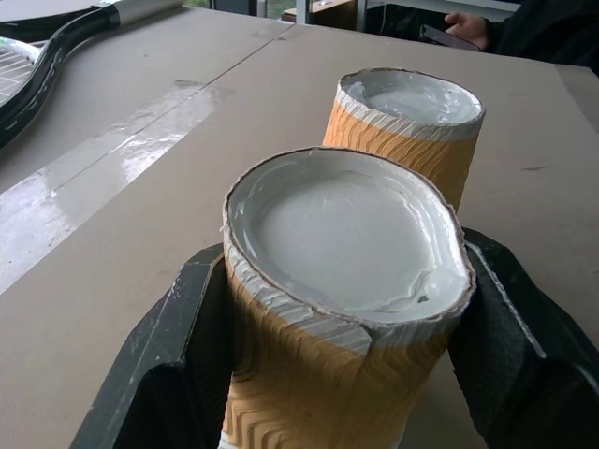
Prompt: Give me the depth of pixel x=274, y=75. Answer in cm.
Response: approx. 35.8 centimeters

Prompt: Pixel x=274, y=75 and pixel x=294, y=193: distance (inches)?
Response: approx. 11.9 inches

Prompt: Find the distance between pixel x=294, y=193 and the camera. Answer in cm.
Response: approx. 9.1 centimeters

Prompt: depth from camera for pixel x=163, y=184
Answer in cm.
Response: approx. 21.9 centimeters

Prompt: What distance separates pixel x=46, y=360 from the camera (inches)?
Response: approx. 5.2 inches

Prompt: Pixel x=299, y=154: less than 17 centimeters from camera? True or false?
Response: true

